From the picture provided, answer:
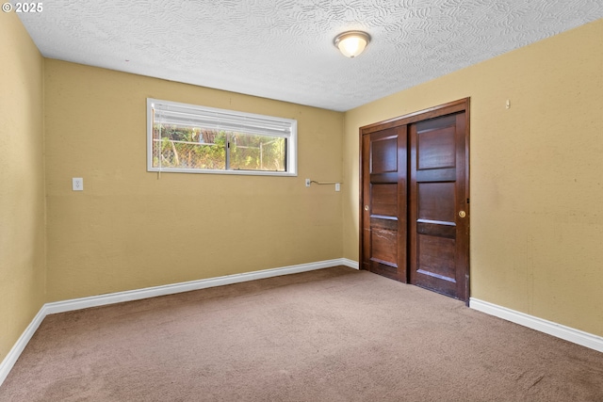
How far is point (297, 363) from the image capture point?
1997 millimetres

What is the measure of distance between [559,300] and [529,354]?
587 mm

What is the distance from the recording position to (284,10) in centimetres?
207

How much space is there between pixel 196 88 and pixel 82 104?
1145 millimetres

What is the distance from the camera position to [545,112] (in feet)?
8.00

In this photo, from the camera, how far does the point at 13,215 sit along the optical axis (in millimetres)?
2055

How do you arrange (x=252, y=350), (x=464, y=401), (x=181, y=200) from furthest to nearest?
(x=181, y=200)
(x=252, y=350)
(x=464, y=401)

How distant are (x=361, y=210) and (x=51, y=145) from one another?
3.64m

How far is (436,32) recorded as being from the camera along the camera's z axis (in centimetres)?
235

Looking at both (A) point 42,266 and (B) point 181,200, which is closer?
(A) point 42,266

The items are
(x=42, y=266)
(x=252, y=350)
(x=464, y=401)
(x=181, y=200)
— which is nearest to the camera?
(x=464, y=401)

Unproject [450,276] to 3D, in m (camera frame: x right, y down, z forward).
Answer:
(1.60, 0.81, 3.22)

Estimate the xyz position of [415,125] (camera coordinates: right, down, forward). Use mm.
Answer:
(1360, -903, 3596)

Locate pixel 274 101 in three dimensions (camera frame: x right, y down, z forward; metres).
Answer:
(-0.36, -1.35, 4.07)

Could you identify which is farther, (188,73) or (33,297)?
(188,73)

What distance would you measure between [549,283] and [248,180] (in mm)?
3195

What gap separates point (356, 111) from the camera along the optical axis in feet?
14.6

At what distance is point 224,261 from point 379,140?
2.57m

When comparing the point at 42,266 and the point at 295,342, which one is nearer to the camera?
the point at 295,342

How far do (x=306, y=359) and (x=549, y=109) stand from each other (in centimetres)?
270

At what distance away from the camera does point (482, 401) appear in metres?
1.63

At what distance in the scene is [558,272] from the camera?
238 cm

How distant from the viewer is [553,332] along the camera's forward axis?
7.83 feet
